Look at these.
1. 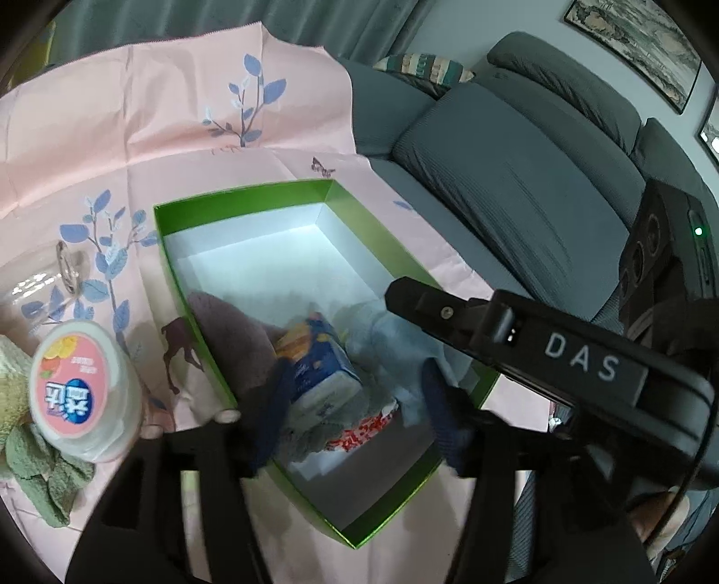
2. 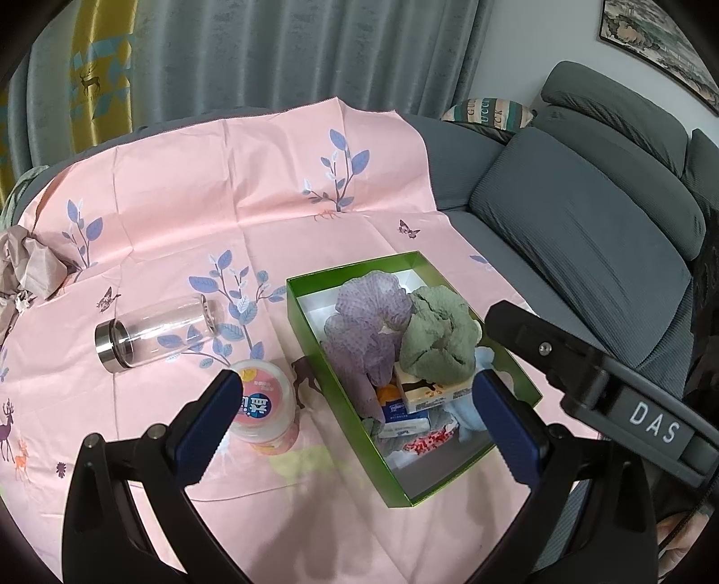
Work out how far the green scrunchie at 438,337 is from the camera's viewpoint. 9.5 inches
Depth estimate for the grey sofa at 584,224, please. 18.8 inches
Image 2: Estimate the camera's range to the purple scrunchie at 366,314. 10.7 inches
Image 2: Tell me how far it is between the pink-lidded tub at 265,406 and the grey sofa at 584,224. 28.2 inches
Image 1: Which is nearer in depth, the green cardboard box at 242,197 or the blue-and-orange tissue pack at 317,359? the blue-and-orange tissue pack
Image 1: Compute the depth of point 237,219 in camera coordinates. 9.4 inches
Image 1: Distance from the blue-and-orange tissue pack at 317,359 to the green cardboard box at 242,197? 6.8 inches
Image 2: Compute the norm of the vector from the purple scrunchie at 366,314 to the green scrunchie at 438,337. 2.9 inches
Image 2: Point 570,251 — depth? 19.5 inches
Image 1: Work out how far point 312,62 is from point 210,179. 13.5 inches
